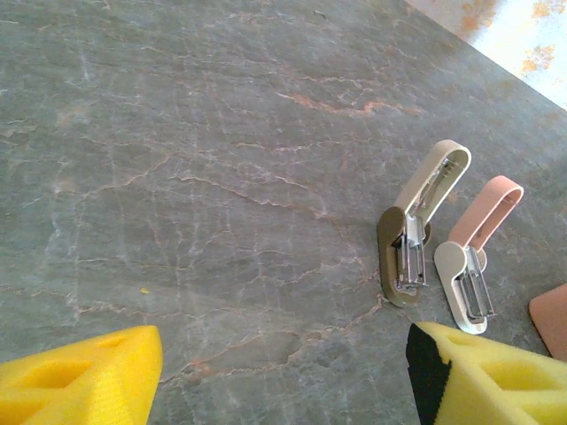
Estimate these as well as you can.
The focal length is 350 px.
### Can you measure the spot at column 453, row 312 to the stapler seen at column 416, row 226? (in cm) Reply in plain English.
Looks like 7.0 centimeters.

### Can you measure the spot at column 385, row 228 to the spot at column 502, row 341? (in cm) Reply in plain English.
Looks like 13.2 centimeters.

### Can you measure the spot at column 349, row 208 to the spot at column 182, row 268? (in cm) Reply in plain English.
Looks like 12.8 centimeters.

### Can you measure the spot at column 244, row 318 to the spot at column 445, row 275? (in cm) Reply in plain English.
Looks like 16.2 centimeters.

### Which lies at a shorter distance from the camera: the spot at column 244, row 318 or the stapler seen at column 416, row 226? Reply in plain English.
Should be the spot at column 244, row 318.

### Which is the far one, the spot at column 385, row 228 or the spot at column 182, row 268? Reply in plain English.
The spot at column 385, row 228 is deeper.

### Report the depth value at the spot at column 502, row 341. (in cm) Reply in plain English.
Looks like 26.4 centimeters.

